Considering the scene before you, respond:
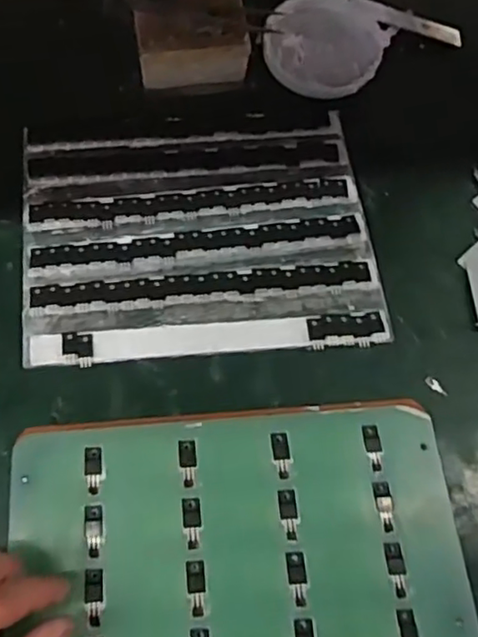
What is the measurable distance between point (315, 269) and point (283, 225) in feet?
0.133

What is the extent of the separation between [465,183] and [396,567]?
280 millimetres

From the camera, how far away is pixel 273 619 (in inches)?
13.85

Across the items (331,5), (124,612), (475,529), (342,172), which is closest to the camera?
(124,612)

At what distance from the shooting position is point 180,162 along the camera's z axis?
0.455m

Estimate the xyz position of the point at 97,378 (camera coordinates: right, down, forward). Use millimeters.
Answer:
(-93, 38, 406)

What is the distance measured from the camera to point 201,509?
0.367 meters

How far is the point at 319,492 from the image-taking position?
37.5 centimetres

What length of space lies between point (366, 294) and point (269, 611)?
8.12 inches

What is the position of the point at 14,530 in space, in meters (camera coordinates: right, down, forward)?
(-0.126, 0.117, 0.354)

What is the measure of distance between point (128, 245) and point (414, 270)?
8.15 inches

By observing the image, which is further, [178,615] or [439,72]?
[439,72]

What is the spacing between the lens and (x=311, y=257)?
44.3 centimetres

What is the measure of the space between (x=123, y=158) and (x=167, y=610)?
0.982 ft

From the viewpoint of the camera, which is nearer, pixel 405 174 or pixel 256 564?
pixel 256 564

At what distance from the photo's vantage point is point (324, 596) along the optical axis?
35.8cm

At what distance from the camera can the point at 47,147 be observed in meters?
0.451

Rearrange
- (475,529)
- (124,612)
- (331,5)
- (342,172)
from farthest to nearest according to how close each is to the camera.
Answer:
(331,5)
(342,172)
(475,529)
(124,612)

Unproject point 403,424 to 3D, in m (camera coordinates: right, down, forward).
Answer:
(0.098, 0.062, 0.389)

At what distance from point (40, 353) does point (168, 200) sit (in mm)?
141

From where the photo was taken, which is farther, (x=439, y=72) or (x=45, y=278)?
(x=439, y=72)

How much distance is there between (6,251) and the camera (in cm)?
42.7

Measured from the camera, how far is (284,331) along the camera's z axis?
1.392 ft
